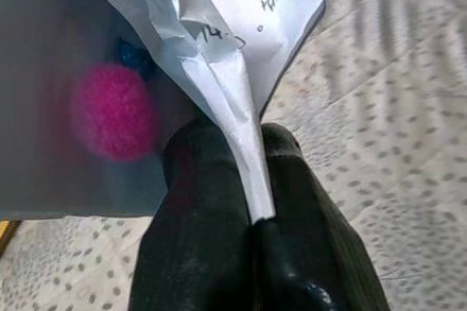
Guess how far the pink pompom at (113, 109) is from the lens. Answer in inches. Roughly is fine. 4 inches
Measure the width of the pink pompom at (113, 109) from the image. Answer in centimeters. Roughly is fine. 2 centimeters
